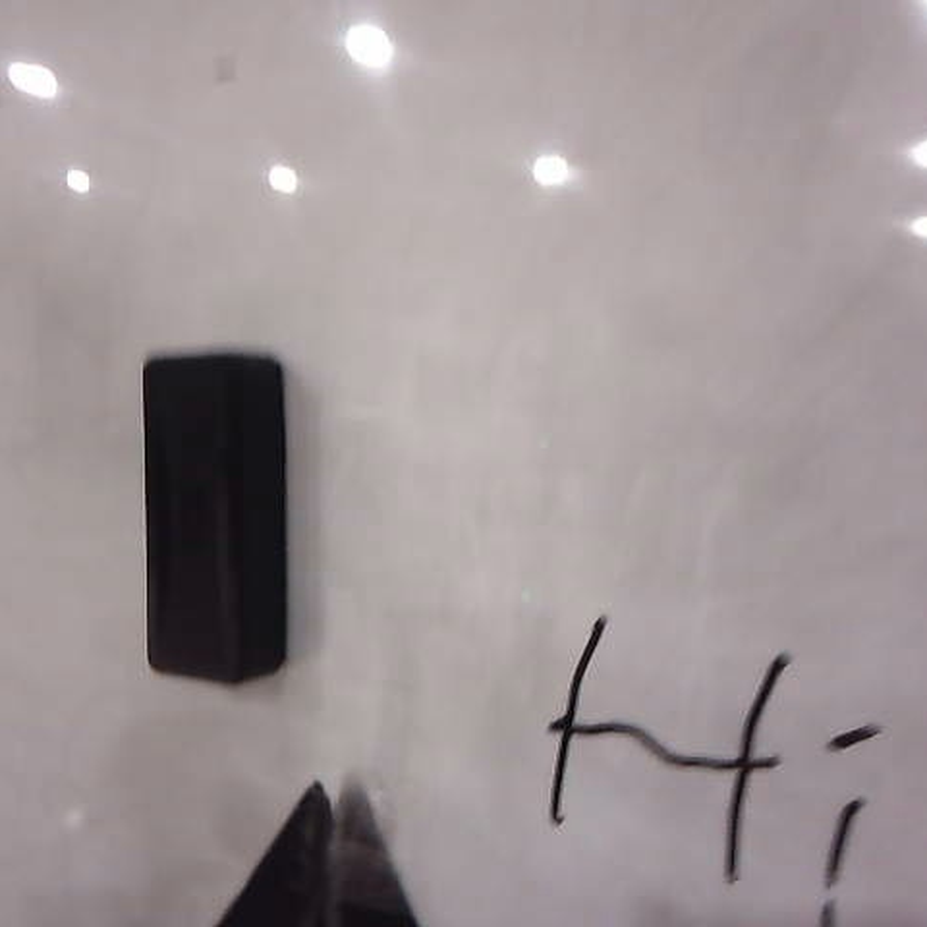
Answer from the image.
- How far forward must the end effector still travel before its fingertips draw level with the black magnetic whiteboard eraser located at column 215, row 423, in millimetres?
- About 215 mm
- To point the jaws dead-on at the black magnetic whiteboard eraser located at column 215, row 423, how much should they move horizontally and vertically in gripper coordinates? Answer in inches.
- Left 2.6 in, down 2.9 in
